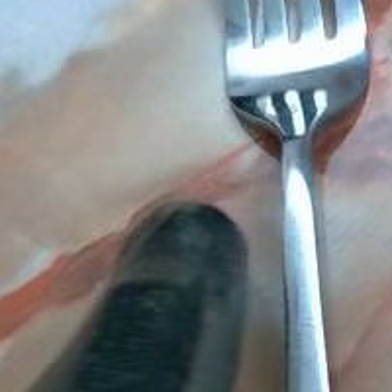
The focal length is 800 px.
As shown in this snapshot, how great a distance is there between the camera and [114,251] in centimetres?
12.0

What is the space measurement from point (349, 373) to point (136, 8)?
3.18 inches

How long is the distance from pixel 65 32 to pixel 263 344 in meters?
0.07

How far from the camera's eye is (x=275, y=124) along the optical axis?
0.12 metres

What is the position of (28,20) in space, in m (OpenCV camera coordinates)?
(-0.030, -0.032, 0.153)

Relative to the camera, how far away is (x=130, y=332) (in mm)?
86

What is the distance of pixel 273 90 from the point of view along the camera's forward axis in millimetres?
125

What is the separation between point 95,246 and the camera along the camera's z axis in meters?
0.12

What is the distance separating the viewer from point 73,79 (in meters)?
0.14

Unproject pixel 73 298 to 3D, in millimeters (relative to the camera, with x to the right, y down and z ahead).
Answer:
(-17, 15, 118)

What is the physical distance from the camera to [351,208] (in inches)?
4.36

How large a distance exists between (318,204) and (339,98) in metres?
0.02

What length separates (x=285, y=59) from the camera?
0.13 metres

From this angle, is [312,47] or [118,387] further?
[312,47]

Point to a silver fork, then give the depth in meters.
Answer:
[296, 263], 0.105 meters
